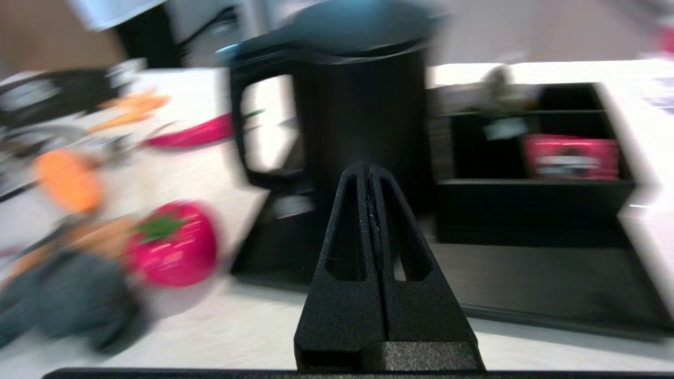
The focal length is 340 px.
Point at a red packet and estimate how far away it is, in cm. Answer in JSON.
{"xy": [567, 157], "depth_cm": 32.8}
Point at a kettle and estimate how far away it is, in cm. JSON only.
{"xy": [349, 49], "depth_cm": 22.7}
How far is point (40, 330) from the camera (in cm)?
28.9
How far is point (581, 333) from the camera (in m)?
0.268
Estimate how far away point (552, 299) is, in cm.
28.4
